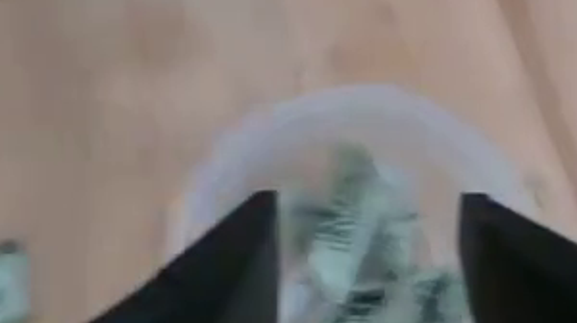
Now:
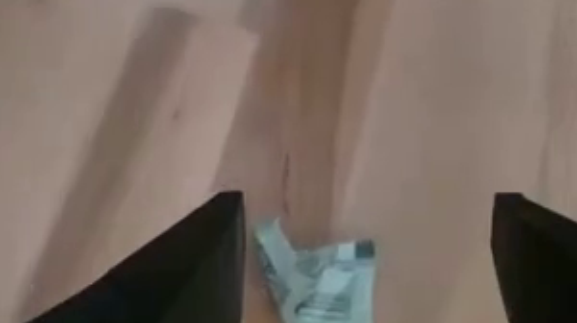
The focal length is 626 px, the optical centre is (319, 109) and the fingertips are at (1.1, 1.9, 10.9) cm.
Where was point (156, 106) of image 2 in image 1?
out of view
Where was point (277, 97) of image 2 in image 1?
out of view
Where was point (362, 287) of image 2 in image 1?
[10, 279]
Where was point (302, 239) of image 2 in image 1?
out of view
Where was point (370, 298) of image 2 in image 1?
[22, 285]
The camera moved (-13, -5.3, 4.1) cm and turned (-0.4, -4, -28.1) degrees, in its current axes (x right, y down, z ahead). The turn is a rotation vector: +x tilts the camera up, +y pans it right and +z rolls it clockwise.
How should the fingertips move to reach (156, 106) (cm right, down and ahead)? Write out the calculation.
In image 1: out of view, so can't triangulate
Depth ≈ 21.9 cm
Right of the camera = (x - centre x) × depth / focal length = (156 - 319) × 21.9 / 626 = -5.7 cm
Down from the camera = (y - centre y) × depth / focal length = (106 - 109) × 21.9 / 626 = -0.1 cm
From the fingertips = (right, down, depth) - fingertips = (-5.7, -0.1, 21.9) - (1.1, 1.9, 10.9) = (-6.8, -2.0, 11.0) cm
Is that point where the fingertips would close? no
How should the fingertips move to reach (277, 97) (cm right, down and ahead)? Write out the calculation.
In image 1: out of view, so can't triangulate
Depth ≈ 22.5 cm
Right of the camera = (x - centre x) × depth / focal length = (277 - 319) × 22.5 / 626 = -1.5 cm
Down from the camera = (y - centre y) × depth / focal length = (97 - 109) × 22.5 / 626 = -0.4 cm
From the fingertips = (right, down, depth) - fingertips = (-1.5, -0.4, 22.5) - (1.1, 1.9, 10.9) = (-2.6, -2.3, 11.6) cm
Is that point where the fingertips would close? no
